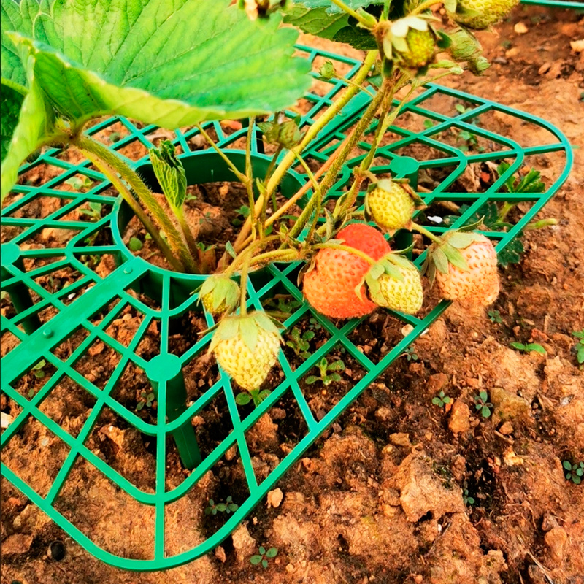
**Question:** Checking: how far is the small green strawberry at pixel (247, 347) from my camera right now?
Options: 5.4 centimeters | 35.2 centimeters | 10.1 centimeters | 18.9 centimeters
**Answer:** 35.2 centimeters

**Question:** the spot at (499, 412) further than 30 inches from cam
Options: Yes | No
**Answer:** No

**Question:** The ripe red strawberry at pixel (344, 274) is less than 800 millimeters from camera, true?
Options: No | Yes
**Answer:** Yes

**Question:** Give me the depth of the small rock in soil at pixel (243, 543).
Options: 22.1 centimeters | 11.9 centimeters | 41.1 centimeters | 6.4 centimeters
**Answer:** 41.1 centimeters

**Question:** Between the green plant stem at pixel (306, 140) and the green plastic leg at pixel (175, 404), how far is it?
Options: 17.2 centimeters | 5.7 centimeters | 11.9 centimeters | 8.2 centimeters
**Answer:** 11.9 centimeters

